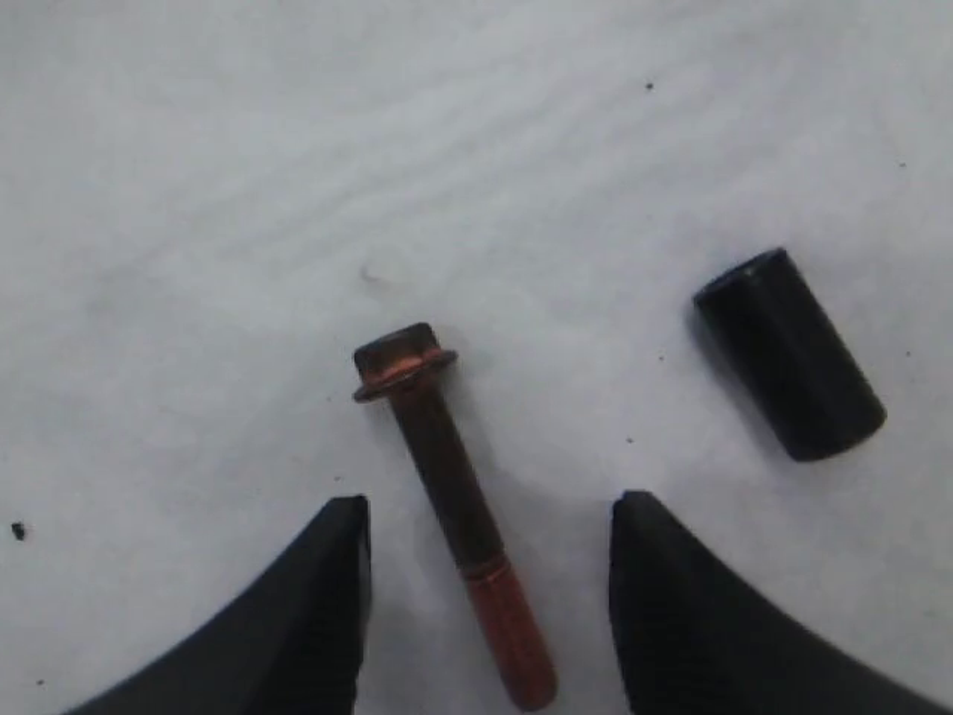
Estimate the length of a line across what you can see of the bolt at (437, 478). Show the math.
True span ≈ 6.3 cm
Opposite edges: (392, 334), (491, 652)
Span in the image = √((491 - 392)² + (652 - 334)²) = 333 px
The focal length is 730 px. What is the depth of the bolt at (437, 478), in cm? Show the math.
Depth = focal length × true span / span in the image = 730 × 6.3 / 333 = 13.8 cm
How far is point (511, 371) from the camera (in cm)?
14.5
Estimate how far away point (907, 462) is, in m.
0.139
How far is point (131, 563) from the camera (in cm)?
15.6
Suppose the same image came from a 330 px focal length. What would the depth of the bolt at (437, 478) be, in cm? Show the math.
Depth = focal length × true span / span in the image = 330 × 6.3 / 333 = 6.2 cm
